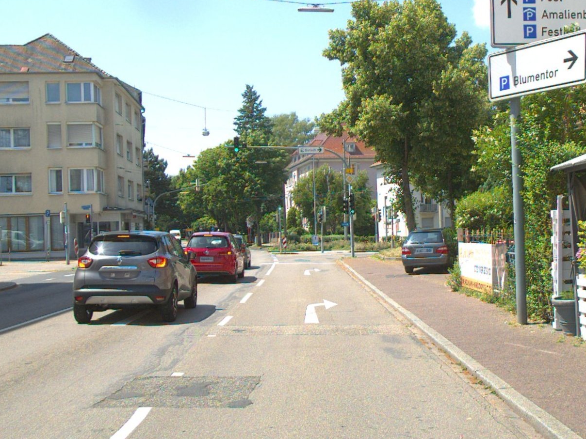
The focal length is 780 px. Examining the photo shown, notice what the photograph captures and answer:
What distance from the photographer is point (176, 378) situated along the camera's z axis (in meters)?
8.63

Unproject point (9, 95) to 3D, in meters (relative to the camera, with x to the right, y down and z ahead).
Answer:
(-19.22, -8.04, 55.26)

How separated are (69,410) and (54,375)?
2.09 m

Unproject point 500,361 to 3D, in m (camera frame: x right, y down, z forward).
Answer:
(2.43, 1.58, 8.99)

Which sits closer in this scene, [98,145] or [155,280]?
[155,280]

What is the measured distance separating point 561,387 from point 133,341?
21.9 feet

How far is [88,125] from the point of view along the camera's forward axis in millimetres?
55229

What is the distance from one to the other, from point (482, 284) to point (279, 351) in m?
7.62

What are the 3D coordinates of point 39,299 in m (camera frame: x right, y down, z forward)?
(-6.67, 2.02, 21.31)

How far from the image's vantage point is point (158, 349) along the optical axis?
10.8 metres

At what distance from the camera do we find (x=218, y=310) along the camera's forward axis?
16237 millimetres

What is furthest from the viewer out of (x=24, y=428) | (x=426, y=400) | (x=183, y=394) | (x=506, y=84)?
(x=506, y=84)

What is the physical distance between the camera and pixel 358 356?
987 cm

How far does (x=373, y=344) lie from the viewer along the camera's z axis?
1105cm

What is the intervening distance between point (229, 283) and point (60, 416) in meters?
19.2

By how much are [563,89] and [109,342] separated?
7.48m

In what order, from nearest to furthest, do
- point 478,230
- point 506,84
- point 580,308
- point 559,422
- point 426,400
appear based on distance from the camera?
point 559,422, point 426,400, point 580,308, point 506,84, point 478,230

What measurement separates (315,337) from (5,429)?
5807 millimetres

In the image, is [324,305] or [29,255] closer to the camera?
[324,305]

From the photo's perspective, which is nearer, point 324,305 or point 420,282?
point 324,305

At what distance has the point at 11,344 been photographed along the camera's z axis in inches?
465

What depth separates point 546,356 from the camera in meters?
8.95

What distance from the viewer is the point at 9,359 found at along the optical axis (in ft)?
33.8
